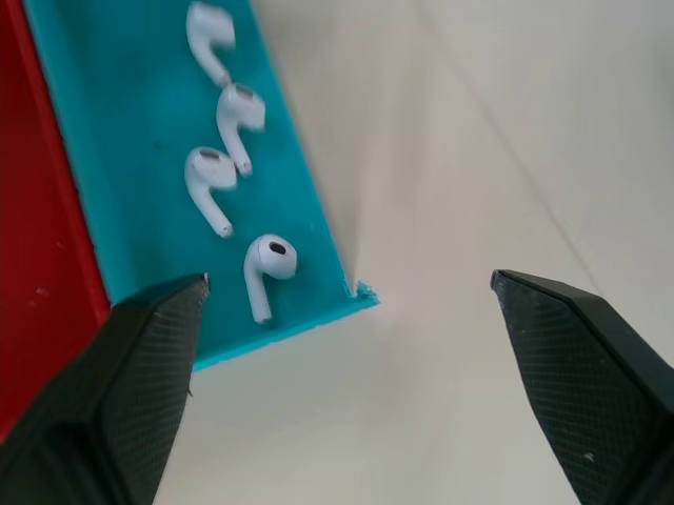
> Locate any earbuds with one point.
<270, 269>
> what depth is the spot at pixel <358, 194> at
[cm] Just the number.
18.6
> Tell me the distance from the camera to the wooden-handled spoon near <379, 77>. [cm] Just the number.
not visible
